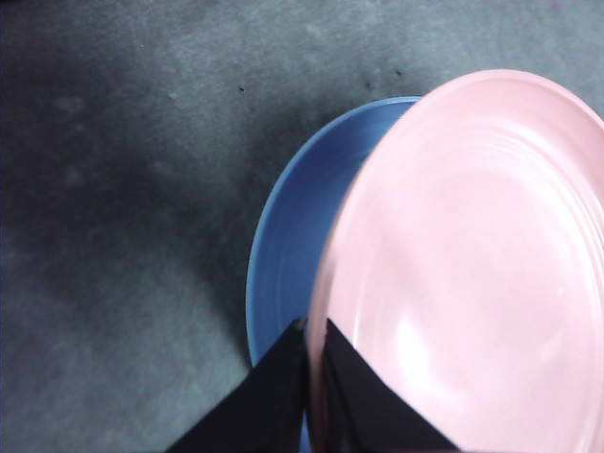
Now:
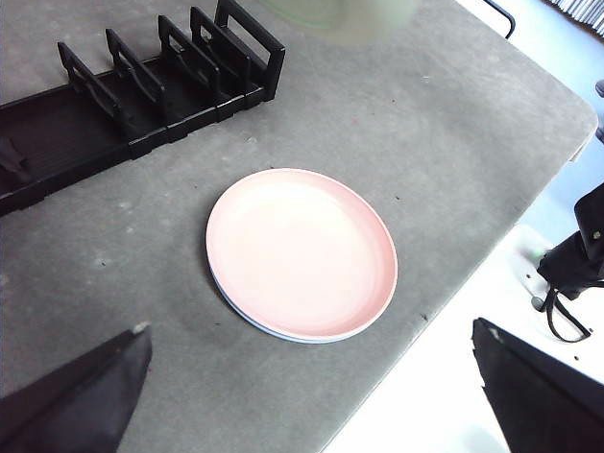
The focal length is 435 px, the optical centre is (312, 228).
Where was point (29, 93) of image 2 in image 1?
out of view
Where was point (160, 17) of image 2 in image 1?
out of view
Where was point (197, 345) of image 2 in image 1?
out of view
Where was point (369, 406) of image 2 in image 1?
out of view
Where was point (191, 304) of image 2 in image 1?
[191, 383]
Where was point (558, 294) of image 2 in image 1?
out of view
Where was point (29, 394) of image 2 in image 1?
on the gripper
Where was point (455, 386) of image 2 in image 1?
out of view
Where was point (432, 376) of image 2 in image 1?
out of view
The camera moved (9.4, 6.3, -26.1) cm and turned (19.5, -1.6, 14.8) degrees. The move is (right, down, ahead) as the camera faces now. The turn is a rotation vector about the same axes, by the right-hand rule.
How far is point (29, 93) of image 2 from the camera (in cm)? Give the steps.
Same point in image 1: out of view, so can't triangulate
Estimated depth ≈ 49.0 cm
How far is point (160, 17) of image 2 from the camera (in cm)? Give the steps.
Same point in image 1: out of view, so can't triangulate
Estimated depth ≈ 50.5 cm
